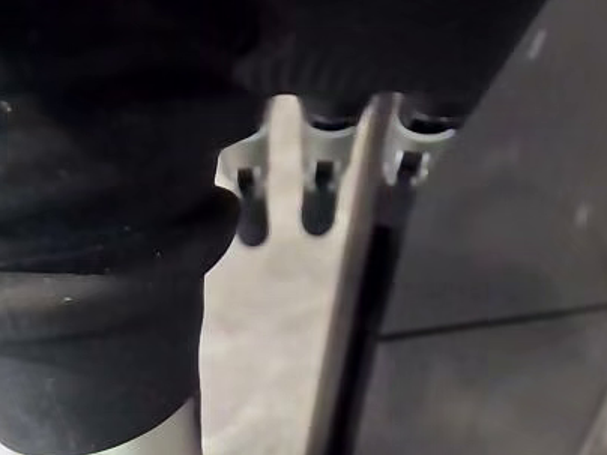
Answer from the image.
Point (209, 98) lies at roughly 87 millimeters from the camera.
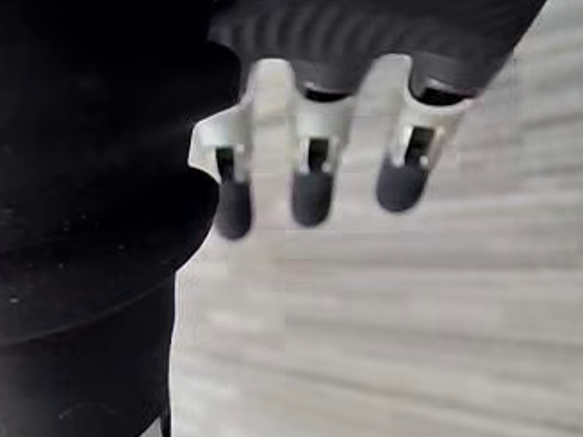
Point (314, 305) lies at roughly 875 millimeters from the camera.
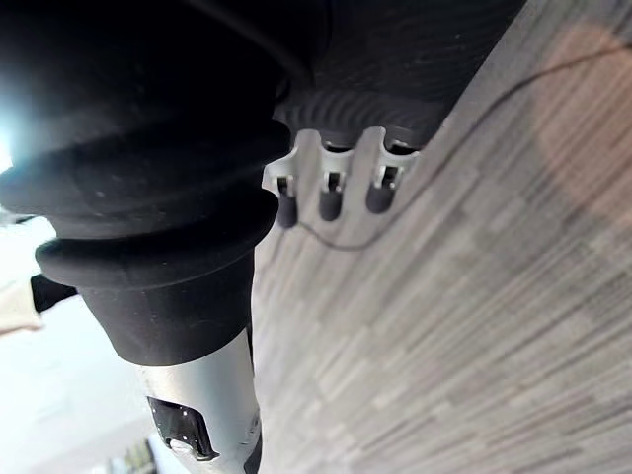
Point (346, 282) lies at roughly 891 millimeters from the camera.
